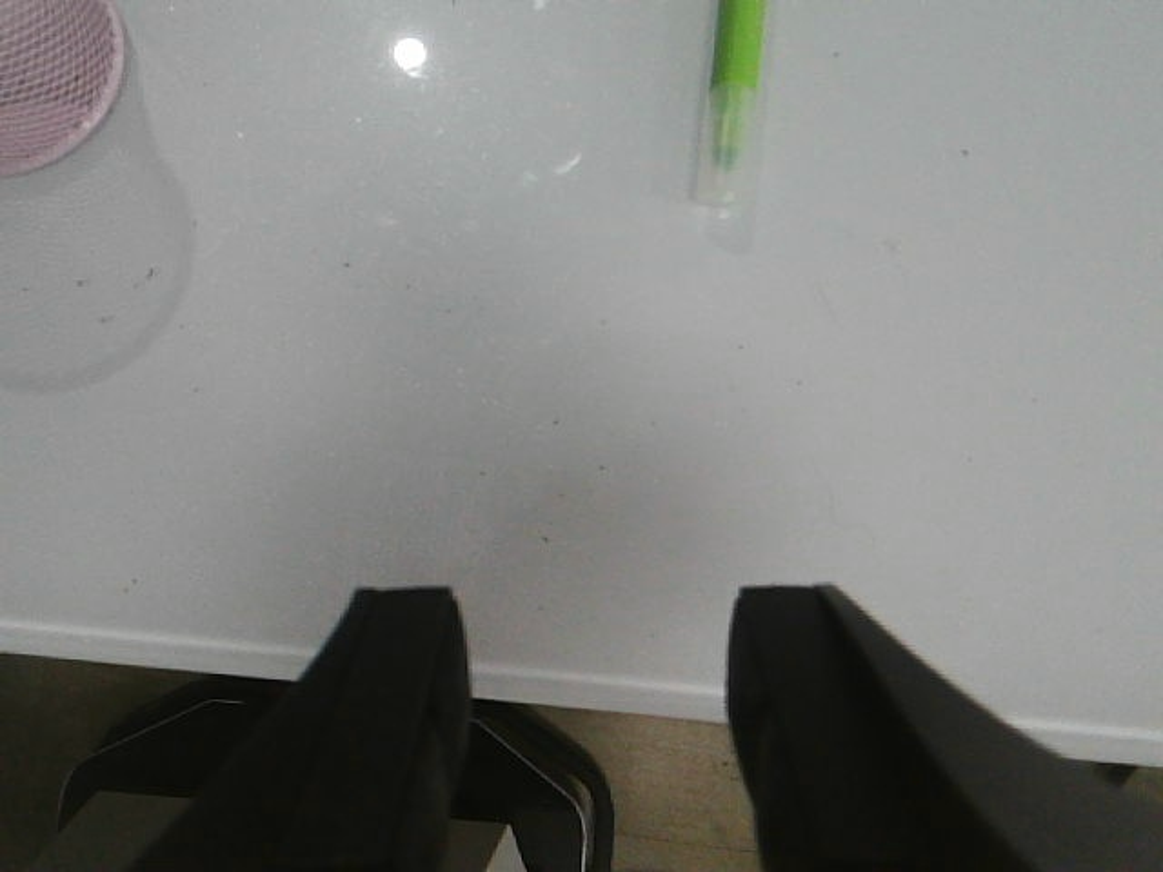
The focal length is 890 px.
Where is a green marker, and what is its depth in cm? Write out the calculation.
Pixel: (733, 100)
Edges: (708, 99), (755, 104)
Size in pixels = √((755 − 708)² + (104 − 99)²) = 47 px
Real size ≈ 1.6 cm
Distance = focal length × real size / size in pixels = 890 × 1.6 / 47 = 30.3 cm
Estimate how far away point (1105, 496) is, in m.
0.281
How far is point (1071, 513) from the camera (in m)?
0.280
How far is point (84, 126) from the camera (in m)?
0.306
